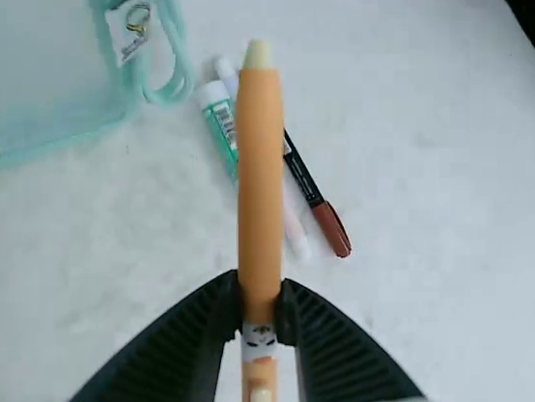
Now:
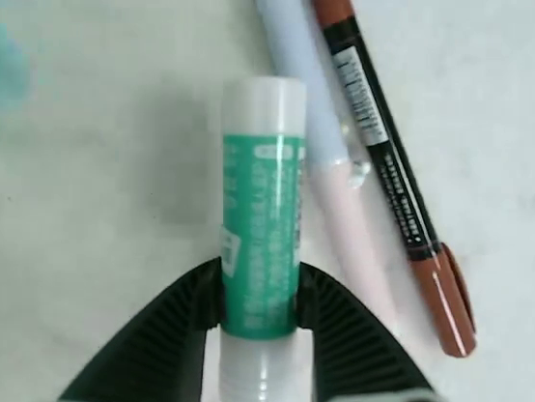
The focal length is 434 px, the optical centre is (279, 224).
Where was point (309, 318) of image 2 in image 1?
on the gripper
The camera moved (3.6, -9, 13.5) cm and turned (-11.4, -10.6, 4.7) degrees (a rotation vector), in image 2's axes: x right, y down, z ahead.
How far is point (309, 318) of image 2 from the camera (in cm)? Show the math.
Same point in image 1: it moves with the camera, so can't triangulate
Depth by eye ≈ 12.3 cm
